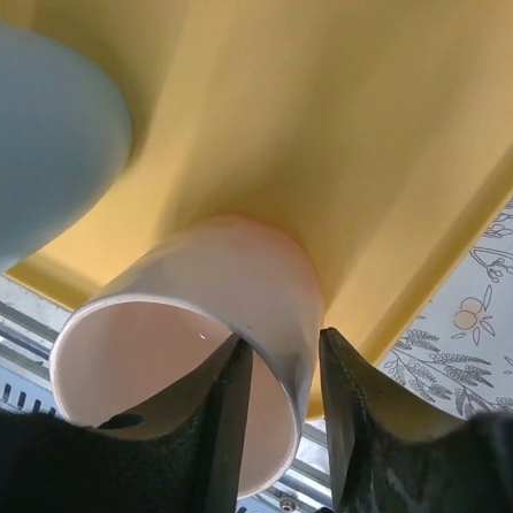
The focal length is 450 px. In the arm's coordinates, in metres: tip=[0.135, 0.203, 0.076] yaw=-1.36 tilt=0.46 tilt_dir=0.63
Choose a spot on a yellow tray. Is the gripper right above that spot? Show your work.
Yellow tray: pixel (374, 127)
Spot straight below the gripper: (286, 337)
Offset right in the picture ≈ 0.022 m
Offset up in the picture ≈ 0.059 m
Picture right, in the arm's axes = (cos(yaw), sin(yaw)) = (cos(-1.36), sin(-1.36)) = (0.209, -0.978)
Picture up, in the arm's axes = (-sin(yaw), cos(yaw)) = (0.978, 0.209)
Move = offset right × picture right + offset up × picture up = 0.022 × (0.209, -0.978) + 0.059 × (0.978, 0.209) = (0.062, -0.009) m
Target = tip + move = (0.135, 0.203) + (0.062, -0.009) = (0.197, 0.194) m
Distance to move = √(0.062² + (-0.009)²) = 0.063 m
Lined up (within 0.02 m)? 0.063 ≥ 0.02, so no
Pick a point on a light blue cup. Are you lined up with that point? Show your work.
Light blue cup: pixel (24, 123)
Spot straight below the gripper: (286, 337)
Offset right in the picture ≈ -0.073 m
Offset up in the picture ≈ 0.068 m
Picture right, in the arm's axes = (cos(yaw), sin(yaw)) = (cos(-1.36), sin(-1.36)) = (0.209, -0.978)
Picture up, in the arm's axes = (-sin(yaw), cos(yaw)) = (0.978, 0.209)
Move = offset right × picture right + offset up × picture up = -0.073 × (0.209, -0.978) + 0.068 × (0.978, 0.209) = (0.051, 0.086) m
Target = tip + move = (0.135, 0.203) + (0.051, 0.086) = (0.186, 0.289) m
Distance to move = √(0.051² + 0.086²) = 0.100 m
Lined up (within 0.02 m)? 0.100 ≥ 0.02, so no
